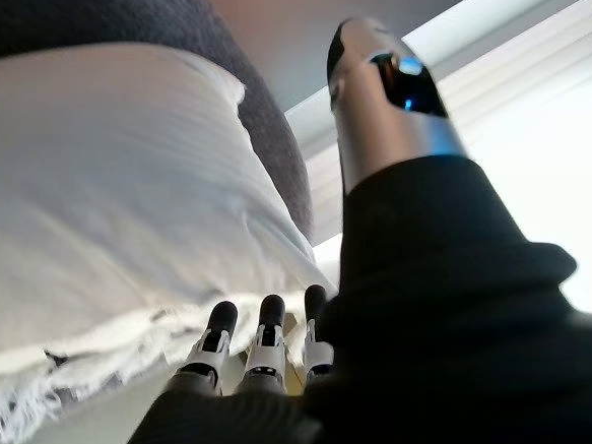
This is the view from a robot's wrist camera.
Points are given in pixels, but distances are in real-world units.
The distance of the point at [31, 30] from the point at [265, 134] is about 39.0 cm.
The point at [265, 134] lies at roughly 61.1 cm from the camera.
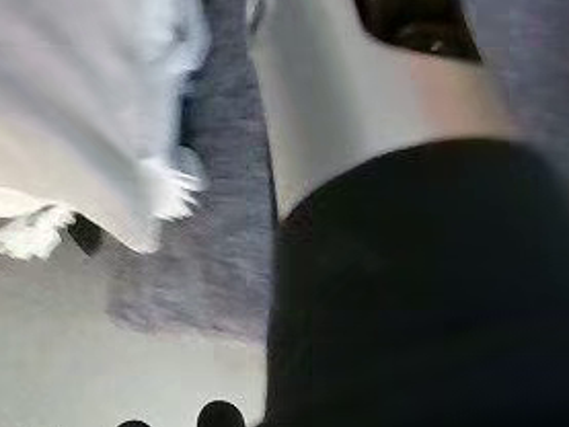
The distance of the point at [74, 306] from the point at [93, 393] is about 8.5 cm.
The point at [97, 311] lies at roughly 58.0 cm from the camera.
